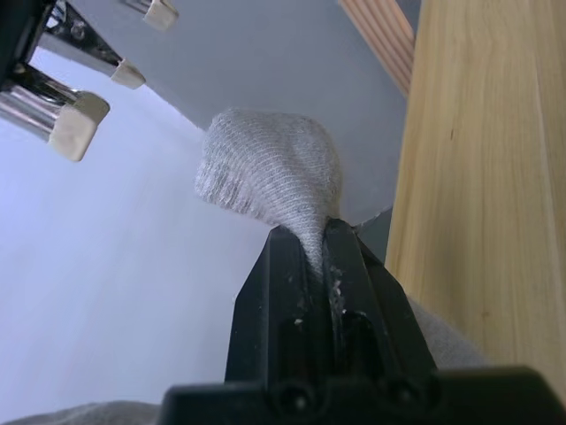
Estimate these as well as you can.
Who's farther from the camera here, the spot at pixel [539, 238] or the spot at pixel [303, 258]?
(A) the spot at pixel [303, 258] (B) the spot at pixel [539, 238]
B

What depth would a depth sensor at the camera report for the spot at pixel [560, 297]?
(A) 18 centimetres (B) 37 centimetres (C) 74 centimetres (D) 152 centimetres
A

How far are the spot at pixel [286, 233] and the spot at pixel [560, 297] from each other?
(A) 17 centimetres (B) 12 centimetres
A

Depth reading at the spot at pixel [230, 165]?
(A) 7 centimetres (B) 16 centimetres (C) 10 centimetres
C

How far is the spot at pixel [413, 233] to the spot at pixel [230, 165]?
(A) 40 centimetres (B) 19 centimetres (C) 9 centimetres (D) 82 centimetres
B

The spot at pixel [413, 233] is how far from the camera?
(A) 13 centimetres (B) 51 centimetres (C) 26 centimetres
C

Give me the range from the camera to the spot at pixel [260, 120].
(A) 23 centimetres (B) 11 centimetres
B

